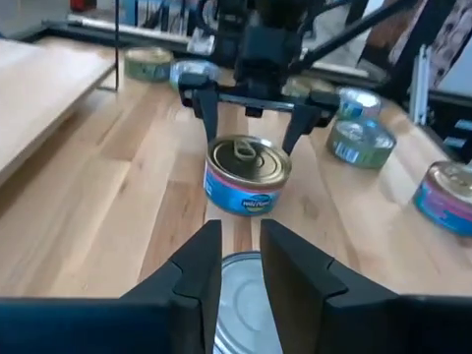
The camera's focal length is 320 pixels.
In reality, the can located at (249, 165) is 7.3 centimeters wide.
